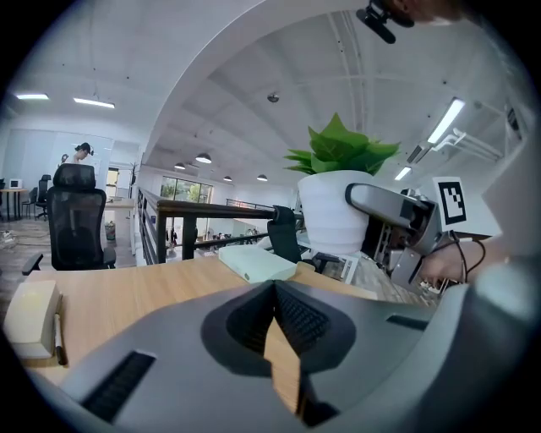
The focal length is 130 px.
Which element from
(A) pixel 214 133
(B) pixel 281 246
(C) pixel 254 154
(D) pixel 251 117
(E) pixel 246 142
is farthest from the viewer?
(C) pixel 254 154

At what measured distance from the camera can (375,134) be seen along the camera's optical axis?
244.5cm

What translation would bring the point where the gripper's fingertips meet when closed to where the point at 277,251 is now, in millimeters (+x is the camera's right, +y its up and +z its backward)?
(53, -212, -855)

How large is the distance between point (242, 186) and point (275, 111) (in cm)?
477.4

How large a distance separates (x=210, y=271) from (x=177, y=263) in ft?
0.537

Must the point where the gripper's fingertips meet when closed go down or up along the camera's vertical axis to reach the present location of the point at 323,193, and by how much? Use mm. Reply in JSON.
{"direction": "up", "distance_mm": 82}

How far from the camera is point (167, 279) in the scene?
361 mm

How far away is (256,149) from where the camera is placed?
5.115 m

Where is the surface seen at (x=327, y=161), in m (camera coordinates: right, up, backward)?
(0.067, 0.064, -0.134)

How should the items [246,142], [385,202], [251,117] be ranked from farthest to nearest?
[246,142] → [251,117] → [385,202]

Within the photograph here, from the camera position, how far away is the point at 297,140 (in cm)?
414.5

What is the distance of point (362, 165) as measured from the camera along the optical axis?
0.124 m

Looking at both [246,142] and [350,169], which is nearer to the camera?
[350,169]

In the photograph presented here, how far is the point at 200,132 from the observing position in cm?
387.4

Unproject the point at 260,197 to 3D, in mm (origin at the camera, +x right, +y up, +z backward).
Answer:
(-490, 1084, -6827)

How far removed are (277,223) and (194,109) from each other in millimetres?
4266

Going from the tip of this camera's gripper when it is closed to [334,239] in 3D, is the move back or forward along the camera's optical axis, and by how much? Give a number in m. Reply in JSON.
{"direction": "forward", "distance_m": 0.036}

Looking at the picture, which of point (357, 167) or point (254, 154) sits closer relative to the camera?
point (357, 167)

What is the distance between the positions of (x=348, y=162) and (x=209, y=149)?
21.627 ft

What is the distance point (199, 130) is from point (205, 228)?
5.710 metres

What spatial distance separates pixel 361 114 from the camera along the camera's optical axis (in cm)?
195.8

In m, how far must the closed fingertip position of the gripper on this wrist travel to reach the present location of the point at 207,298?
0.063

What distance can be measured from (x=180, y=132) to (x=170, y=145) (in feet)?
4.557

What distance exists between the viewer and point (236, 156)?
5.828 m

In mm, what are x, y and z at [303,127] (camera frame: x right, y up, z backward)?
(1014, 2758, -3349)

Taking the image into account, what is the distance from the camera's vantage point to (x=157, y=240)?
1.605ft

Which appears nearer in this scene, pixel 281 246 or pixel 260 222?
pixel 281 246
